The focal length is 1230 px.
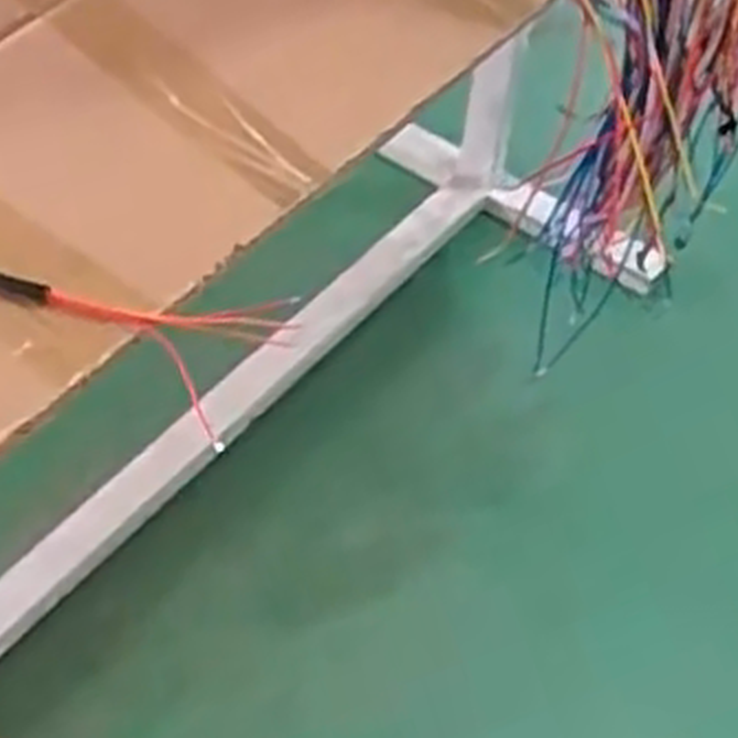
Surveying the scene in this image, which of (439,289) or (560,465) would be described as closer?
(560,465)

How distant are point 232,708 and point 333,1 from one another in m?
0.621

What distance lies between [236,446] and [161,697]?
26.3 cm

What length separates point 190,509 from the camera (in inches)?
45.14

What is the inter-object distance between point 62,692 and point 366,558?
0.981 ft

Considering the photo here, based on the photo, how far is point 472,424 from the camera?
1.208 metres

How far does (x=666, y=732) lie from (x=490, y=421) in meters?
0.325

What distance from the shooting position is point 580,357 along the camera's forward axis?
3.966 ft

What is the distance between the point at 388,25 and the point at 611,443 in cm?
62.9

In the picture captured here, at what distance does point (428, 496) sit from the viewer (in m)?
1.170

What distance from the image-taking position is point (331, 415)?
122.2 cm

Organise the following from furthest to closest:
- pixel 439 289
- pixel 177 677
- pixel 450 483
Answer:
1. pixel 439 289
2. pixel 450 483
3. pixel 177 677

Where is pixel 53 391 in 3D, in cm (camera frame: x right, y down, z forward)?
(-13.0, 0.9, 49.9)

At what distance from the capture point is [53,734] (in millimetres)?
1015

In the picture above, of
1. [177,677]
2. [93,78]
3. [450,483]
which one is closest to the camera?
[93,78]

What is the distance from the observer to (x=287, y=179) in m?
0.573

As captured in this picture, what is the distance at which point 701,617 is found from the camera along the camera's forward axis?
1.158 metres

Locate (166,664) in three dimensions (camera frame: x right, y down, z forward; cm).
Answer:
(-17.8, 26.0, 106.3)

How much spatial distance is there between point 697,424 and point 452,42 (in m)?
0.641

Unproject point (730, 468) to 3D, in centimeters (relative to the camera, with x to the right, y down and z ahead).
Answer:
(33.3, 9.3, 117.1)

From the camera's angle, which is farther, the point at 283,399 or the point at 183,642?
the point at 283,399

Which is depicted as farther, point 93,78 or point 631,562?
point 631,562

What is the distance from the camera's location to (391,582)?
3.671 ft
